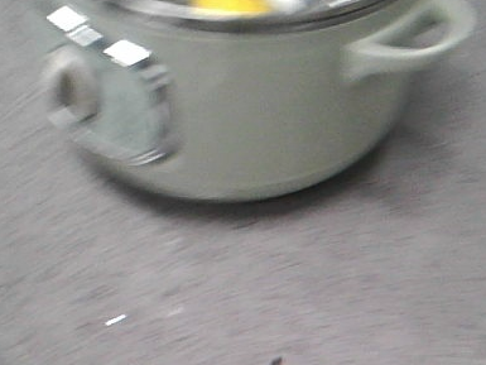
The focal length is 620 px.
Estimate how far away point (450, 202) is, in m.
0.422
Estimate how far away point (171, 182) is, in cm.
37.4
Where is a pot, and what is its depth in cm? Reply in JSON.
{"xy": [249, 96], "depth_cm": 32.3}
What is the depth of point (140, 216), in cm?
40.3
